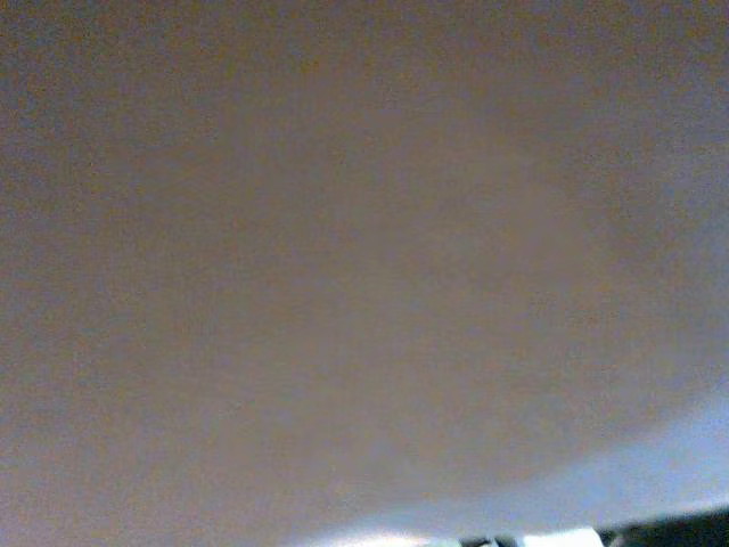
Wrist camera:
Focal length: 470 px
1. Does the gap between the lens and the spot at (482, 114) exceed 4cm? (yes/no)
Yes
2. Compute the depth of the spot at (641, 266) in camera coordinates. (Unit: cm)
Roughly 11.8cm
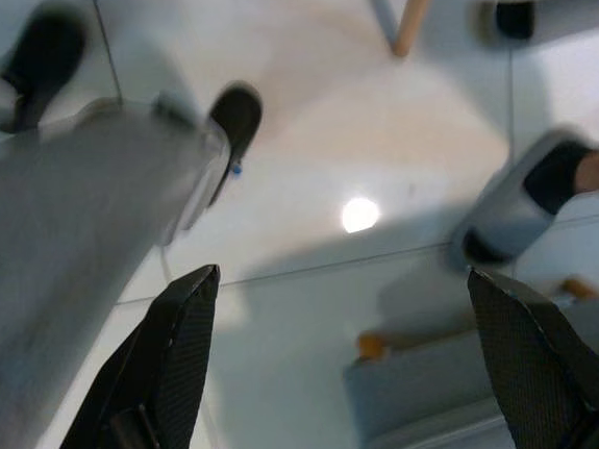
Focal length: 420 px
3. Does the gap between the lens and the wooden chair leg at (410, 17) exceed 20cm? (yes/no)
Yes
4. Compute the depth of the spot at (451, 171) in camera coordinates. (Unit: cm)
Roughly 60.2cm
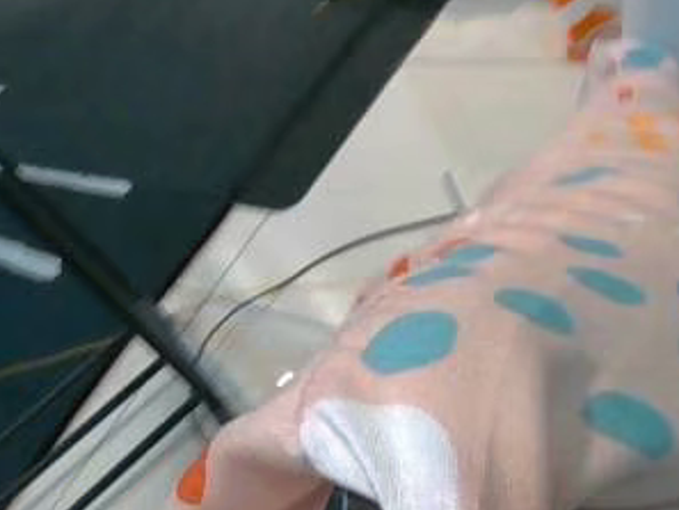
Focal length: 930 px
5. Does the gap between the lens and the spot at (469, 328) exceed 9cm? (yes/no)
Yes
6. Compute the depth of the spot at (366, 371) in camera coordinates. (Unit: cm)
Roughly 10.4cm
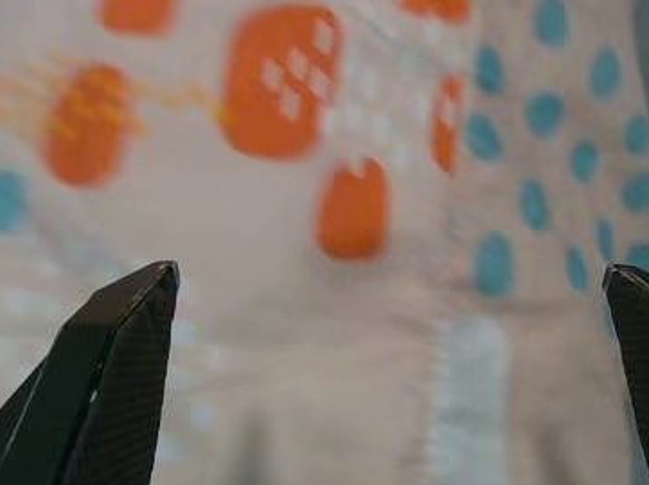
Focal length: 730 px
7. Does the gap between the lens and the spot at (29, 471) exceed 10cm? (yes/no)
No
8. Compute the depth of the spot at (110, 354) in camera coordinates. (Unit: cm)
Roughly 8.2cm
